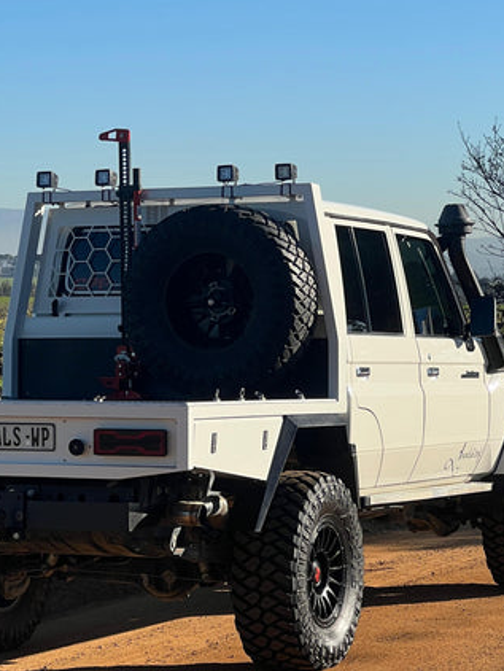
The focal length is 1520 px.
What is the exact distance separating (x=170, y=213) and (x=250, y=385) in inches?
55.5

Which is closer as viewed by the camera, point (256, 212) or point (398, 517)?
point (256, 212)

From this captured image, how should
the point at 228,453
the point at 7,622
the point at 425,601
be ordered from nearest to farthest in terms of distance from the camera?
the point at 228,453
the point at 7,622
the point at 425,601

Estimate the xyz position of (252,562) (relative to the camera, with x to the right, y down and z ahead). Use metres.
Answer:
(0.00, 1.11, 7.48)

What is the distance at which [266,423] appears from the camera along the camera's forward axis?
7.36m

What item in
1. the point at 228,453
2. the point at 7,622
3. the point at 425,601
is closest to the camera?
the point at 228,453

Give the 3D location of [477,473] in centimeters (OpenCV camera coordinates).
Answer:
(147, 89, 998)

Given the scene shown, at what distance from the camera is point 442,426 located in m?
9.44

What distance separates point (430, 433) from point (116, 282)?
211 centimetres

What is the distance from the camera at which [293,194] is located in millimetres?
8479

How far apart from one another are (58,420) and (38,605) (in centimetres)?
199

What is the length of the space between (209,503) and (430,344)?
8.85 ft

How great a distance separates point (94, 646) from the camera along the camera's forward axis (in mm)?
8574

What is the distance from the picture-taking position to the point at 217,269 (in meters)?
8.18

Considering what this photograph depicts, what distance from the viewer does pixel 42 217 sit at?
9.31 m

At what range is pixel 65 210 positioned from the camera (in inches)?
367

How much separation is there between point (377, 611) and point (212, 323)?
8.12 ft

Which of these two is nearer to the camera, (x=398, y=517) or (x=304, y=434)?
(x=304, y=434)

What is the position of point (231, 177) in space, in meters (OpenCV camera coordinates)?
(-0.12, -0.92, 8.81)

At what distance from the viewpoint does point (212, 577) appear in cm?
765

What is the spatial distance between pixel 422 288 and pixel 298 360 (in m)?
1.64

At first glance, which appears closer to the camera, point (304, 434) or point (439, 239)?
point (304, 434)

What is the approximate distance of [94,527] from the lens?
7.10 m
